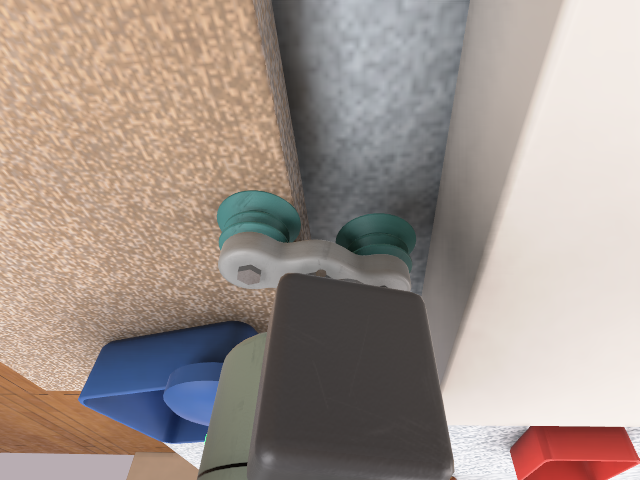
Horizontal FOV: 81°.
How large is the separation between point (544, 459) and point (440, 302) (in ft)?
0.965

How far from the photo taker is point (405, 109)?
0.465 feet

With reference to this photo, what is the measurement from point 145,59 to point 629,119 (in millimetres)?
118

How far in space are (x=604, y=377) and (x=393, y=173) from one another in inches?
5.05

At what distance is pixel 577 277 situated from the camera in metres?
0.116

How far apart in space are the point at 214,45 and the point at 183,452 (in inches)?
21.81

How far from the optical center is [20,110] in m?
0.117

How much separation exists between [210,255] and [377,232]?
0.240 ft

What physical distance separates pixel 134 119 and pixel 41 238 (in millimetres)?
83

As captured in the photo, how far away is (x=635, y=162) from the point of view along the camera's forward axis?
0.086m

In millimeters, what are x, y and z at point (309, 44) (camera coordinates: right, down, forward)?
(-4, -66, 126)

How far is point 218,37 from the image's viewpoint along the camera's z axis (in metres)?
0.100

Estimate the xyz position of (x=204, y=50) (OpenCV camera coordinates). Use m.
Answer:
(-0.031, -0.051, 0.102)

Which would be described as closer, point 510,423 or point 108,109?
point 108,109

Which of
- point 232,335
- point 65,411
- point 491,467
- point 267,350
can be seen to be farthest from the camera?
point 65,411

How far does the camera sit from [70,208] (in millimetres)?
147

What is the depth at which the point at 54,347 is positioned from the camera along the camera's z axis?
0.771ft

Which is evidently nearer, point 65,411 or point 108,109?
point 108,109

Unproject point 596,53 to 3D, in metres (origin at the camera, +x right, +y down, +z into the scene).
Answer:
(0.051, -0.034, 0.069)

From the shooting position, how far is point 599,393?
0.177 m

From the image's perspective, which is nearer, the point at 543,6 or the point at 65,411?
the point at 543,6

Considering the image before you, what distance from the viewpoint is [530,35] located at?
0.077 m

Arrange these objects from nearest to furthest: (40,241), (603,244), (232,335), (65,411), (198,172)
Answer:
(603,244), (198,172), (40,241), (232,335), (65,411)
